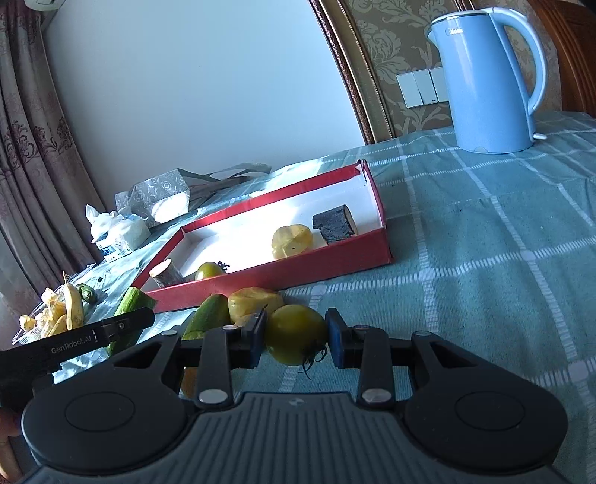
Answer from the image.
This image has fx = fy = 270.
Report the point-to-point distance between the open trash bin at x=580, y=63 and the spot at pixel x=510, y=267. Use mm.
I'd need a view that shows the open trash bin, and this one doesn't.
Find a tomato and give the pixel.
x=296, y=333
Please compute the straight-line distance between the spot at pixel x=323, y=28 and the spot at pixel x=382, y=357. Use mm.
roughly 725 millimetres
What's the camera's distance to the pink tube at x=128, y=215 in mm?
I don't see any pink tube in this image.
